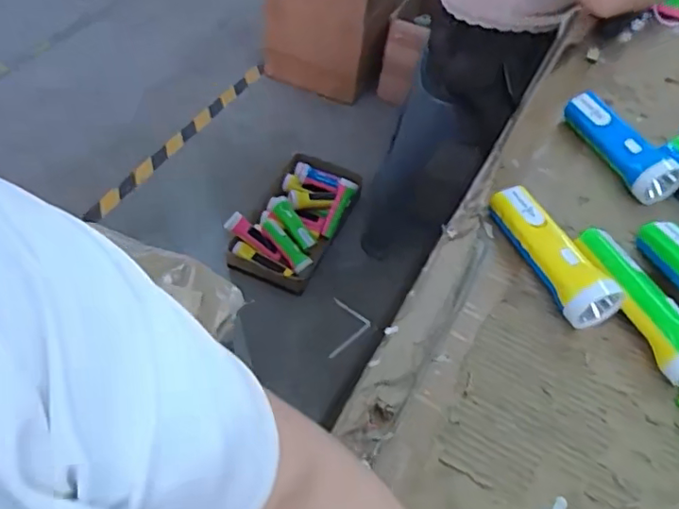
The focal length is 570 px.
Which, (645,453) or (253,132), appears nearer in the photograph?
(645,453)

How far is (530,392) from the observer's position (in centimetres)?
50.6

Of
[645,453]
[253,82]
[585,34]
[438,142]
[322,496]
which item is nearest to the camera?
[322,496]

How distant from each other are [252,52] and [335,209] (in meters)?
0.728

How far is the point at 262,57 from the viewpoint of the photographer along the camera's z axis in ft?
6.142

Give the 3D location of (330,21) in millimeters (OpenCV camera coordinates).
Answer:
(-30, -708, 1732)

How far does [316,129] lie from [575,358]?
142.4 cm

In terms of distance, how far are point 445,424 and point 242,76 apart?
5.412 feet

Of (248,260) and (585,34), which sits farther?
(248,260)

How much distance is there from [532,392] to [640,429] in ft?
0.297

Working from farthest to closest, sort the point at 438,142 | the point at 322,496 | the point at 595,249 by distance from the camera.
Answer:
the point at 438,142
the point at 595,249
the point at 322,496

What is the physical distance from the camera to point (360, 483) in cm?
30.5

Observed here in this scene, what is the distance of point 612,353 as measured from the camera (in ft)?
1.762

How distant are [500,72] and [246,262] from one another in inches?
28.25

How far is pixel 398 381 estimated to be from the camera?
48.0 cm

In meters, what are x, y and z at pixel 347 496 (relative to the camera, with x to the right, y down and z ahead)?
(0.004, 0.129, 0.303)

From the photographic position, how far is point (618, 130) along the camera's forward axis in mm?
678

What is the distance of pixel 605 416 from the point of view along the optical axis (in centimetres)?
49.6

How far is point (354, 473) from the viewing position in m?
0.308

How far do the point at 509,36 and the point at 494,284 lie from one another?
661 millimetres

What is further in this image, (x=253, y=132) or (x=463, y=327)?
(x=253, y=132)

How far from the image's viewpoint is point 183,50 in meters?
1.948

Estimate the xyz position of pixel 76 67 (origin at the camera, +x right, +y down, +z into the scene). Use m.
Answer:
(-0.930, -0.660, 1.975)
